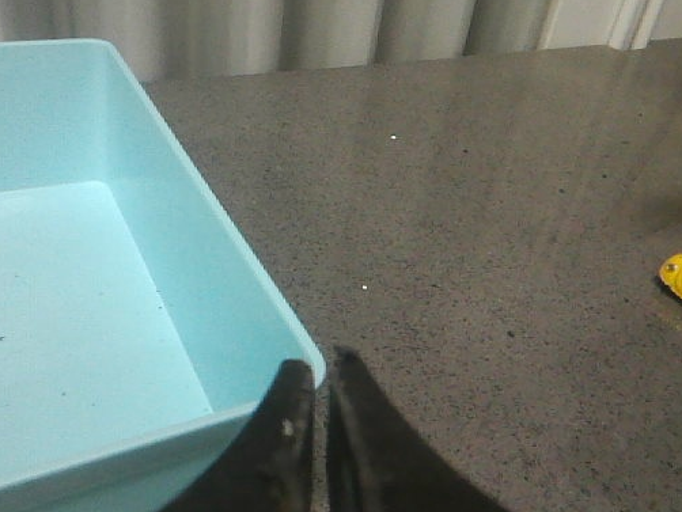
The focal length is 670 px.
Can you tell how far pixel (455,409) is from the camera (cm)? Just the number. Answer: 35.4
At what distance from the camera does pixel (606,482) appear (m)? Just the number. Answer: 0.332
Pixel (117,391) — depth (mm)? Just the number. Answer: 319
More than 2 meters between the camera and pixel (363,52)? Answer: no
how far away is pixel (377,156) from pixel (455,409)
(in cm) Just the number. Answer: 27.9
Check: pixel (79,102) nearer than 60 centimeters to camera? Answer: yes
